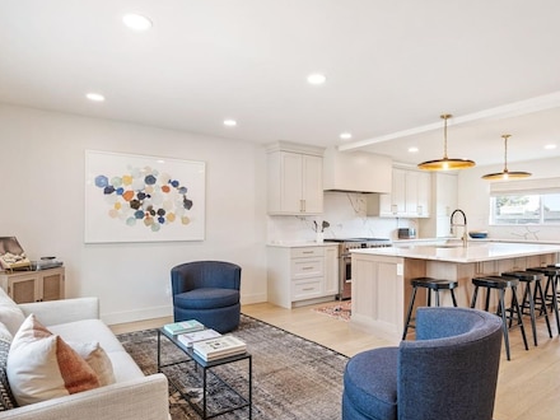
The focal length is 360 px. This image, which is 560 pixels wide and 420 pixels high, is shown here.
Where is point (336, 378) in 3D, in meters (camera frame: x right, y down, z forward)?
(0.45, 1.33, 2.73)

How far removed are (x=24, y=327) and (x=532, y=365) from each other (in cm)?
367

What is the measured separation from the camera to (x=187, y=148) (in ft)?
16.0

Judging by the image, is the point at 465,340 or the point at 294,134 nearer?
the point at 465,340

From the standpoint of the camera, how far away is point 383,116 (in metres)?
4.07

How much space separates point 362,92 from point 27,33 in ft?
8.37

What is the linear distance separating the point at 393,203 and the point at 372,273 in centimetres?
327

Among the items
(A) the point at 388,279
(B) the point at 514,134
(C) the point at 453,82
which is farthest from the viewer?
(B) the point at 514,134

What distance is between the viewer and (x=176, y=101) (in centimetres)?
366

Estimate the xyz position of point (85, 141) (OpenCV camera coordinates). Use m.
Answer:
(-2.22, -0.77, 4.24)

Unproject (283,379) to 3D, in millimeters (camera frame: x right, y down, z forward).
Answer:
(30, 1332, 2732)

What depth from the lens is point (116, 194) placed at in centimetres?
436

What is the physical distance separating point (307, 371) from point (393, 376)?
129 cm

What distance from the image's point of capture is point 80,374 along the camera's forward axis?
1412 mm

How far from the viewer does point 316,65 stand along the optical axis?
9.13 ft

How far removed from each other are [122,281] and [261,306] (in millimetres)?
1910

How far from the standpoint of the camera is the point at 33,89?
11.2 ft

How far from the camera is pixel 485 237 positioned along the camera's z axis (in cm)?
709

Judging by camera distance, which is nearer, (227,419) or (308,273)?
(227,419)

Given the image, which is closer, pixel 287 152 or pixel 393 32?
pixel 393 32

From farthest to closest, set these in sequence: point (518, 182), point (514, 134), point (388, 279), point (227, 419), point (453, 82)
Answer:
1. point (518, 182)
2. point (514, 134)
3. point (388, 279)
4. point (453, 82)
5. point (227, 419)

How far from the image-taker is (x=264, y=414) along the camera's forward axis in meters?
2.25

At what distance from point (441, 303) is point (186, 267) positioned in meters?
2.88
